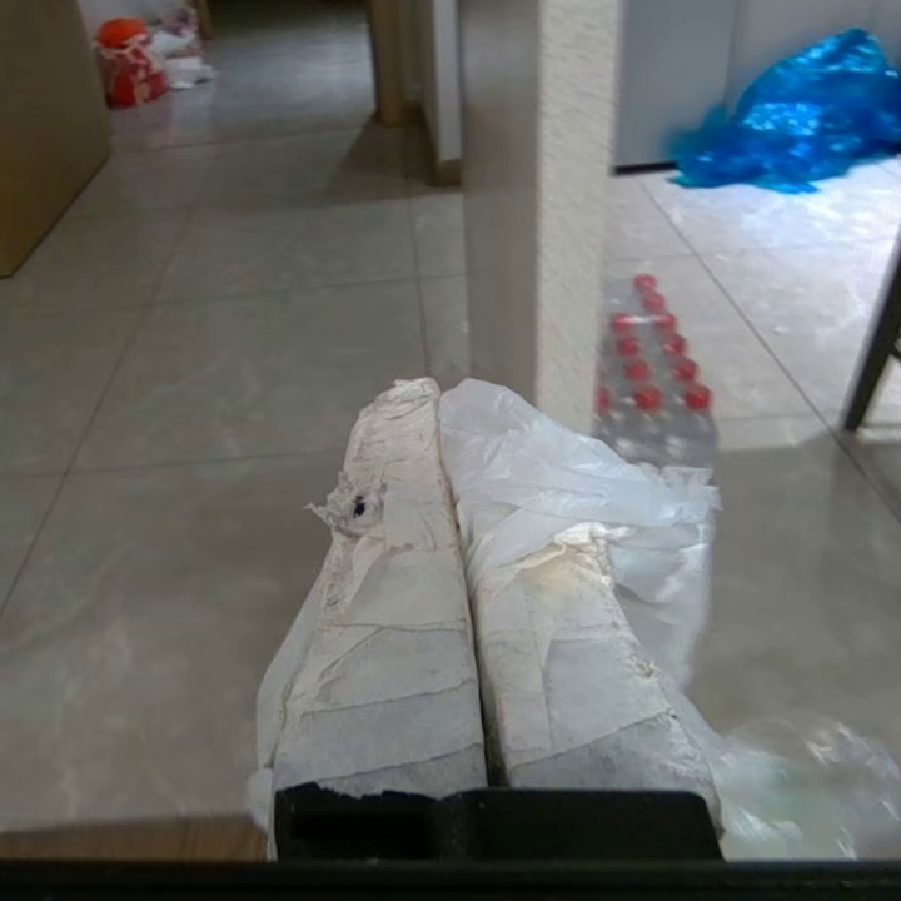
the trash bag at pixel [826, 108] physical width: 31cm
approx. length of the trash bag at pixel [826, 108]: 59cm
